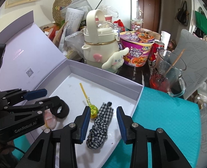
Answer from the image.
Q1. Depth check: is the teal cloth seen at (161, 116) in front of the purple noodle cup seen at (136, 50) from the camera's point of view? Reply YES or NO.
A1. YES

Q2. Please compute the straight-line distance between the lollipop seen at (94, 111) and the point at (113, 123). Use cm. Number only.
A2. 4.8

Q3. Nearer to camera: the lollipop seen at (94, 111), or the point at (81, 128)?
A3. point at (81, 128)

